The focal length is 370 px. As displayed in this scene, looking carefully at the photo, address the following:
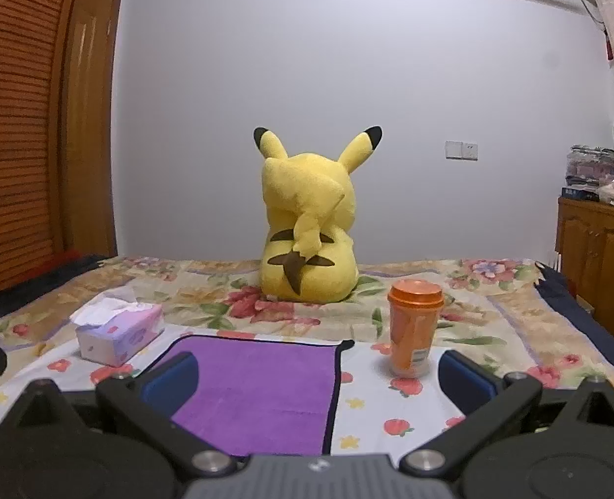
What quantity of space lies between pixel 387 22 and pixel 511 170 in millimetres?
999

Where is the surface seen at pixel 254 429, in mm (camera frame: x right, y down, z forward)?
(-62, 207, 383)

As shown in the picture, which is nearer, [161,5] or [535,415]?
[535,415]

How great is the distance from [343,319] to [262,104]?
4.591ft

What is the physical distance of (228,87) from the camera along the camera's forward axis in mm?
1779

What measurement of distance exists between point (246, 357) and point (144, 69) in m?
1.966

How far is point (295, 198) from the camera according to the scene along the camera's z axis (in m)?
0.801

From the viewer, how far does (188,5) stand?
1.694m

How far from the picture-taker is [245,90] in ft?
5.811

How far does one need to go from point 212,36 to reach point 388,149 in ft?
3.779

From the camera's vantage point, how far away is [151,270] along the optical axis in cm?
106.7

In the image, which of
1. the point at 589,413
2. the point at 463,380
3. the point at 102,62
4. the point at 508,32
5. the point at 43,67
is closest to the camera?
the point at 589,413

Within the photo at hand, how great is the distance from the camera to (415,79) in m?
1.642

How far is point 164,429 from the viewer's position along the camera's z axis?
0.063 m

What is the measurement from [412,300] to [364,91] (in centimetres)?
150.3

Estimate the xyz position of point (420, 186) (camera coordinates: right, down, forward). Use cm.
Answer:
(56.4, -31.8, 175.2)

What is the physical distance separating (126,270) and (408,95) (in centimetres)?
149.3

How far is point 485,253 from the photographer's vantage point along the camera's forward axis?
69.55 inches

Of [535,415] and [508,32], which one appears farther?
[508,32]

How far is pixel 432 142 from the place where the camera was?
1698 mm

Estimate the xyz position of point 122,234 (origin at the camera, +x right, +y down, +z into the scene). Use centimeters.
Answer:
(-114.1, -10.2, 205.0)

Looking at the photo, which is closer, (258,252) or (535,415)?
(535,415)

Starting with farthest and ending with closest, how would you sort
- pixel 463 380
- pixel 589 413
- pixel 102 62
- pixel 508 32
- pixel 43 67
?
1. pixel 102 62
2. pixel 508 32
3. pixel 43 67
4. pixel 463 380
5. pixel 589 413
